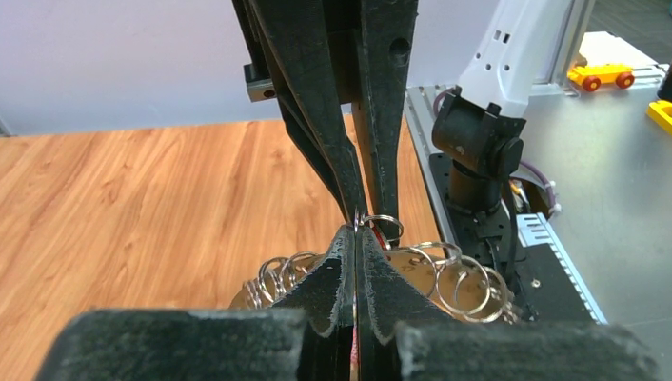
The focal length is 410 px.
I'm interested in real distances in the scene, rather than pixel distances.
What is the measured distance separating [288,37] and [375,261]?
0.252 ft

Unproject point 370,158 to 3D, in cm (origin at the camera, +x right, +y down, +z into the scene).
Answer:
(1.4, -1.3, 16.1)

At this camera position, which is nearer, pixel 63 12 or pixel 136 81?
pixel 63 12

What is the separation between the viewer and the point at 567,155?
57.0cm

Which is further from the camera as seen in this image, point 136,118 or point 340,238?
point 136,118

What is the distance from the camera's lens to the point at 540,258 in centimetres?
43.9

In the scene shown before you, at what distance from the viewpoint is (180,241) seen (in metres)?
0.503

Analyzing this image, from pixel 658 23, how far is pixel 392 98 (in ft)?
11.794

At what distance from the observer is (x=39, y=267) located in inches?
19.30

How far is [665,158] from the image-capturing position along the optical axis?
0.552m

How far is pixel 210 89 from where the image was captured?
74.0 cm

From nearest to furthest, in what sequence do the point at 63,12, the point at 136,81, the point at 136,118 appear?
the point at 63,12
the point at 136,81
the point at 136,118

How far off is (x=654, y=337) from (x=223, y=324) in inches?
18.49

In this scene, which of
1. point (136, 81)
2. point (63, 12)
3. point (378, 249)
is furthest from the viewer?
point (136, 81)

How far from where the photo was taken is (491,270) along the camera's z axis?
42.3 centimetres

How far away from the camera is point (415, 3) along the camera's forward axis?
0.446 ft

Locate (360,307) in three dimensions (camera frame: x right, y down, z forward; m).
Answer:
(0.005, 0.023, 0.081)

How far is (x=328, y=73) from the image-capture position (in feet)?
0.469

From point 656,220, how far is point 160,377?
23.32 inches

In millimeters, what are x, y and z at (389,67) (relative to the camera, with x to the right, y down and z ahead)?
(19, -44, 146)

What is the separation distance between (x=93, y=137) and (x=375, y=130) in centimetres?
67.6

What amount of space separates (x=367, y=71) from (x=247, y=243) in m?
0.381

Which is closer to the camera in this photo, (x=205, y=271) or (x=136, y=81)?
(x=205, y=271)
